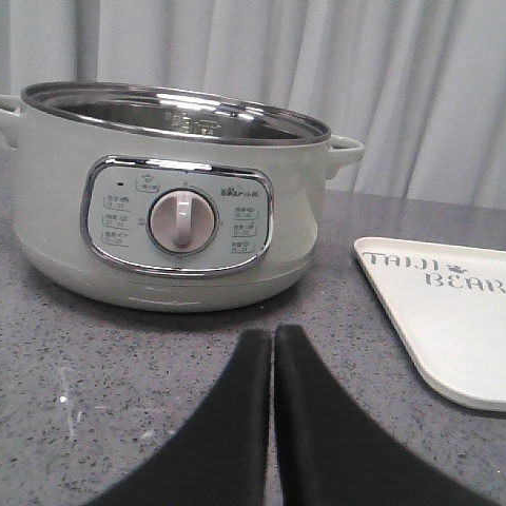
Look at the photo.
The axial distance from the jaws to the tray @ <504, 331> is 25.3 cm.
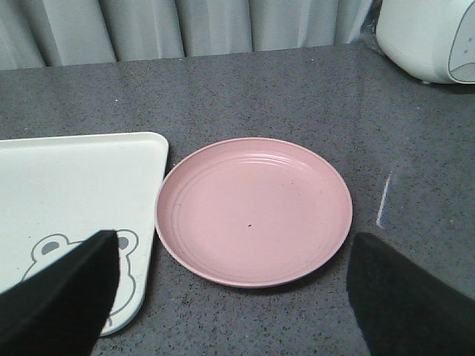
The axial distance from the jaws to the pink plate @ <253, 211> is 24.2 cm.
